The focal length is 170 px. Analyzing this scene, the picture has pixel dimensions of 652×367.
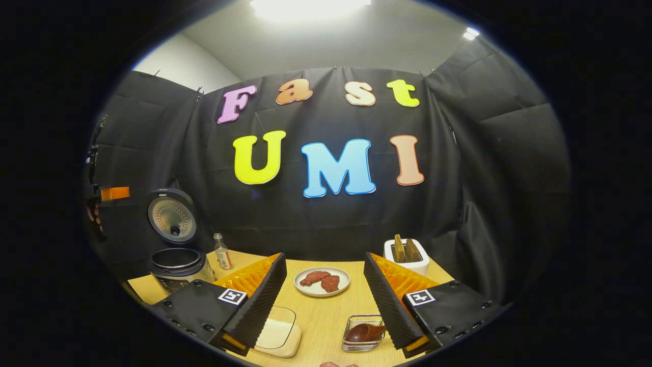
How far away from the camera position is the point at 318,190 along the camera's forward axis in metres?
0.80

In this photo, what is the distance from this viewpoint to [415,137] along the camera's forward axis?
0.82 meters

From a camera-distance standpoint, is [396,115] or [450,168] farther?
[396,115]

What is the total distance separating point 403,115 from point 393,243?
0.83 m

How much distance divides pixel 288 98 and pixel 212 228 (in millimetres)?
1009

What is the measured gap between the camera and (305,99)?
2.746 ft

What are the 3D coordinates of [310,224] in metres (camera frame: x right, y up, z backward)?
(-0.084, -0.207, -0.792)

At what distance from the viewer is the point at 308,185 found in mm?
801

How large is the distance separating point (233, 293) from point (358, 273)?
2.107 ft

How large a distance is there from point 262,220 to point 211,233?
15.12 inches

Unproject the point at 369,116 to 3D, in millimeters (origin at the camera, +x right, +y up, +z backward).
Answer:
(237, 459, -839)

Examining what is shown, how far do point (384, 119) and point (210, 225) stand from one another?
127.3cm

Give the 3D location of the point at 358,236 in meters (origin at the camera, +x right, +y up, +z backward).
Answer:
(0.154, -0.279, -0.779)

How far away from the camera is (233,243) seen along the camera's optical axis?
796mm

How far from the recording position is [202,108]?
2.717ft

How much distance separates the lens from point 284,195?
0.80 metres

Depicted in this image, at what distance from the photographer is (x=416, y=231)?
2.564ft

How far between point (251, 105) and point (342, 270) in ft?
3.71

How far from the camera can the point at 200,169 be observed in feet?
2.62

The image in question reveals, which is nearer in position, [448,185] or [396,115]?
[448,185]
